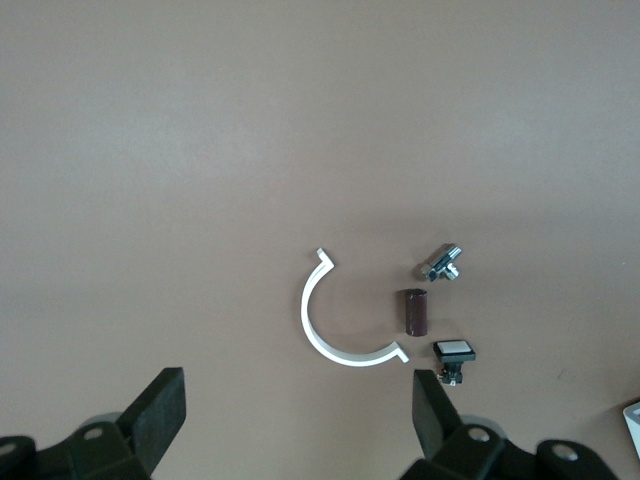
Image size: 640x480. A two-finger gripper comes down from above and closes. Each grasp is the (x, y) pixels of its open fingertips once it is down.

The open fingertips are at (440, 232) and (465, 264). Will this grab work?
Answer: Yes

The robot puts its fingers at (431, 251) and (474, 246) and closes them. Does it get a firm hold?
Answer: No

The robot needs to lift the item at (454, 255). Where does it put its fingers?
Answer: [[431, 249], [456, 281]]

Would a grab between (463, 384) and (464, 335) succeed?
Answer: Yes

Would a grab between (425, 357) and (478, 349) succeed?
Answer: Yes

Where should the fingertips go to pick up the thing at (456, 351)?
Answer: [[425, 362], [479, 355]]

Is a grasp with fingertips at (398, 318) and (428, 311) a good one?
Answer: Yes

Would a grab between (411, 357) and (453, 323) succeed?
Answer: No

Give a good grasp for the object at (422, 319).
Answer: [[397, 312], [430, 309]]

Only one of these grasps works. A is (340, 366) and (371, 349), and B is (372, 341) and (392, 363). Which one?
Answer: B

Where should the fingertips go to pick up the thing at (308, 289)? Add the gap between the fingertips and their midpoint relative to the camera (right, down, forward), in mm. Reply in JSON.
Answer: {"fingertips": [[307, 345], [325, 332]], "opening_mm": 31, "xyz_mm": [-10, 134, 549]}

